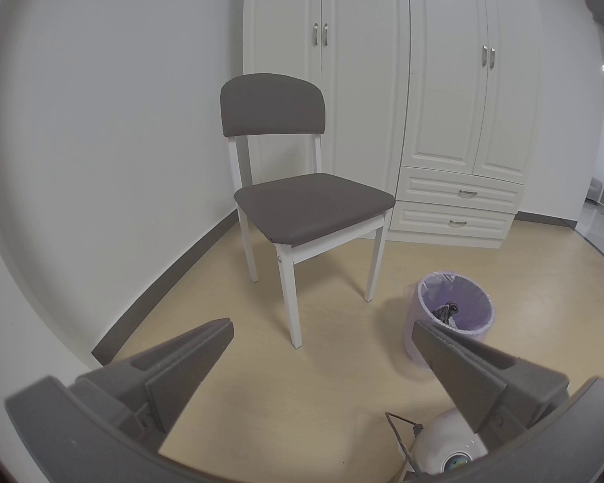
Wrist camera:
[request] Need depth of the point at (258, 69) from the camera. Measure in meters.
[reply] ~0.753 m.
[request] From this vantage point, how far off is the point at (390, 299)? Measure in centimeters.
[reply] ~75.4 cm.
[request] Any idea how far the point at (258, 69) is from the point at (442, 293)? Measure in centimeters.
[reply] ~121.0 cm.
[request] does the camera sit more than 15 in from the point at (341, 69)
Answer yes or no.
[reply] Yes.
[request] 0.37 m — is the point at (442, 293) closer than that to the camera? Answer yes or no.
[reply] No.
